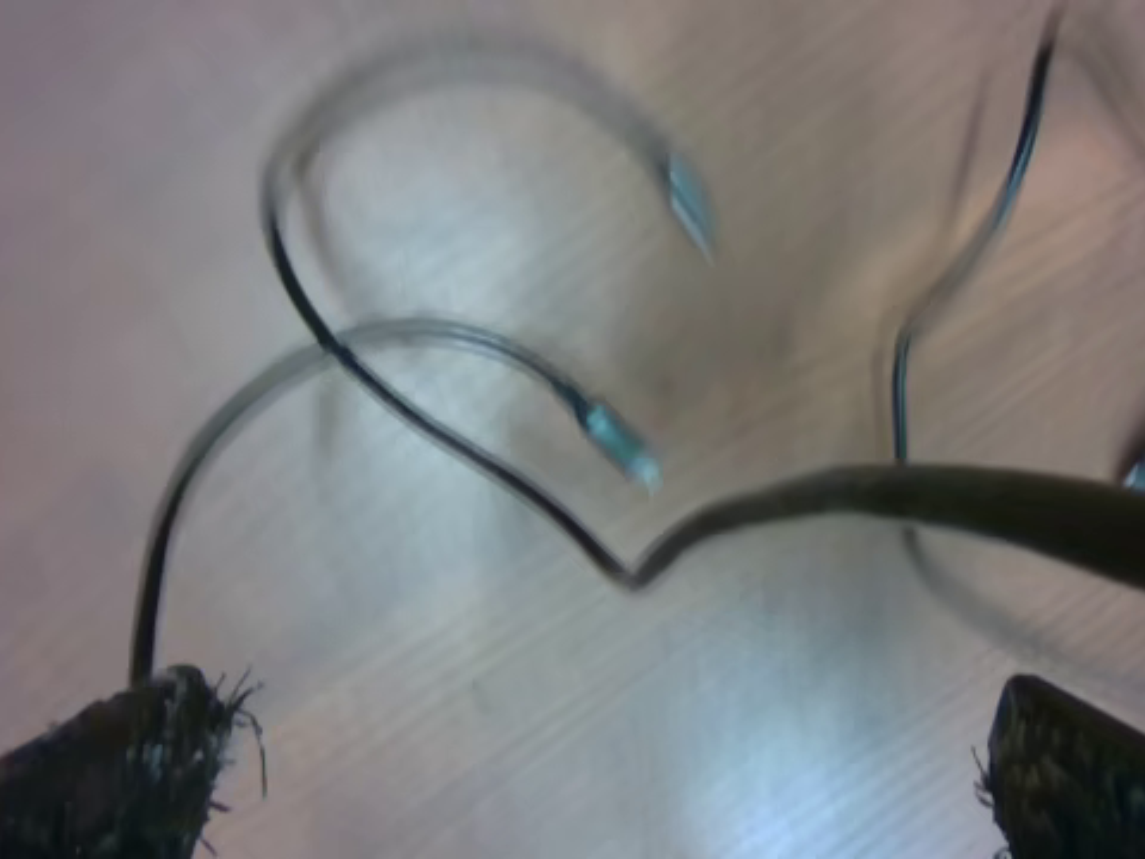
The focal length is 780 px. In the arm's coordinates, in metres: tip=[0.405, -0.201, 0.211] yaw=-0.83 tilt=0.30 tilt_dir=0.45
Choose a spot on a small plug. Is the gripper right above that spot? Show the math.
Small plug: pixel (616, 440)
Where the gripper would land: (573, 435)
Offset right in the picture ≈ 0.017 m
Offset up in the picture ≈ -0.002 m
Picture right, in the arm's axes = (cos(yaw), sin(yaw)) = (cos(-0.83), sin(-0.83)) = (0.675, -0.738)
Picture up, in the arm's axes = (-sin(yaw), cos(yaw)) = (0.738, 0.675)
Move = offset right × picture right + offset up × picture up = 0.017 × (0.675, -0.738) + (-0.002) × (0.738, 0.675) = (0.010, -0.014) m
Goal = tip + move = (0.405, -0.201) + (0.010, -0.014) = (0.415, -0.215) m
Length of the move = √(0.010² + (-0.014)²) = 0.017 m
Lined up (within 0.02 m)? 0.017 < 0.02, so yes
